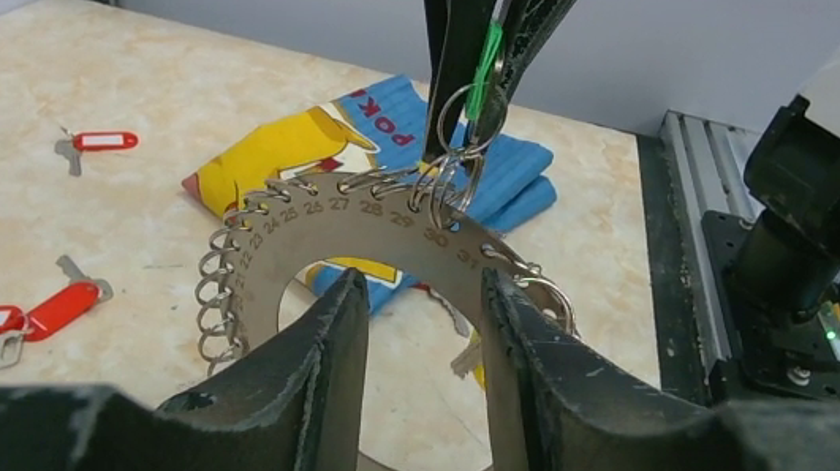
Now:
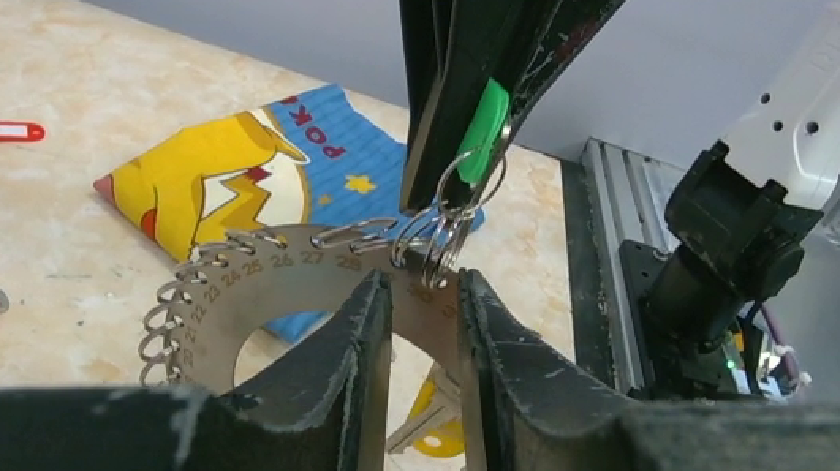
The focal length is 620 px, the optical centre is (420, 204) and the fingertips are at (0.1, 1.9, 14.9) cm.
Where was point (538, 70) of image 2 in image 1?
[537, 7]
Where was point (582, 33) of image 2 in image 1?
out of view
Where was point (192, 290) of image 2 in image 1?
[240, 237]
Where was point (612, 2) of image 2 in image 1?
out of view
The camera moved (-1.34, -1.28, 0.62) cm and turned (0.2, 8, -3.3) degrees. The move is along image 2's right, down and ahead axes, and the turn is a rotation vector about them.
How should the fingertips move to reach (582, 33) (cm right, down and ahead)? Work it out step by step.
In image 1: out of view, so can't triangulate
Depth by eye ≈ 13.7 cm
Right of the camera = (x - centre x) * depth / focal length = (582 - 420) * 13.7 / 620 = 3.6 cm
Down from the camera = (y - centre y) * depth / focal length = (33 - 204) * 13.7 / 620 = -3.8 cm
Offset = (right, down, depth) - fingertips = (3.6, -3.8, 13.7) - (0.1, 1.9, 14.9) = (3.5, -5.7, -1.2) cm
Between the fingers? no
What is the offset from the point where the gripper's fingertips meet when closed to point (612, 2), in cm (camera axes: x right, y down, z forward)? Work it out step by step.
In image 1: out of view, so can't triangulate
Depth by eye ≈ 13.4 cm
Right of the camera = (x - centre x) * depth / focal length = (612 - 420) * 13.4 / 620 = 4.1 cm
Down from the camera = (y - centre y) * depth / focal length = (2 - 204) * 13.4 / 620 = -4.4 cm
Offset = (right, down, depth) - fingertips = (4.1, -4.4, 13.4) - (0.1, 1.9, 14.9) = (4.0, -6.3, -1.5) cm
Between the fingers? no
